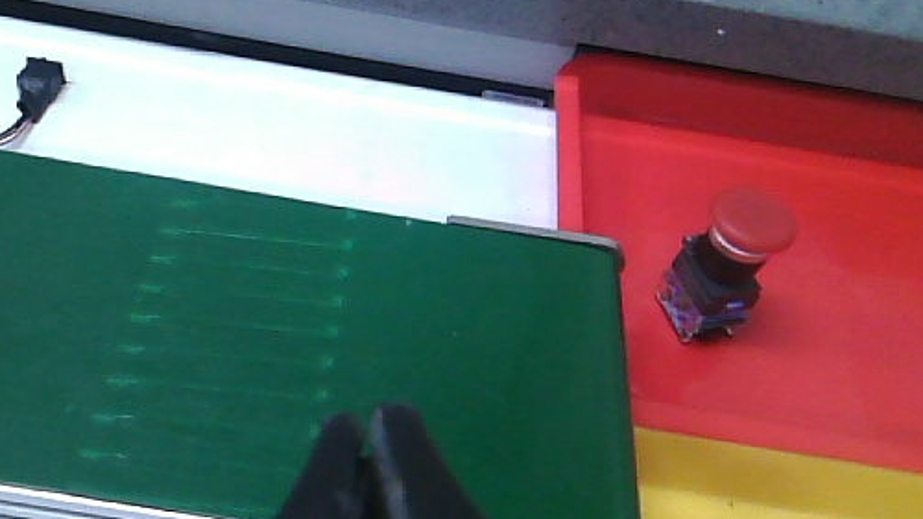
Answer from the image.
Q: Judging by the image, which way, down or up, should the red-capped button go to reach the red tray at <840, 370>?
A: down
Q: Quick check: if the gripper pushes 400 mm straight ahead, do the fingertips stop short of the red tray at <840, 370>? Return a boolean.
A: false
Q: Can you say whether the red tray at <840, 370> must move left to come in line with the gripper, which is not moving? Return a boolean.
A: true
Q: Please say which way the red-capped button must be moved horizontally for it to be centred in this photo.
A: left
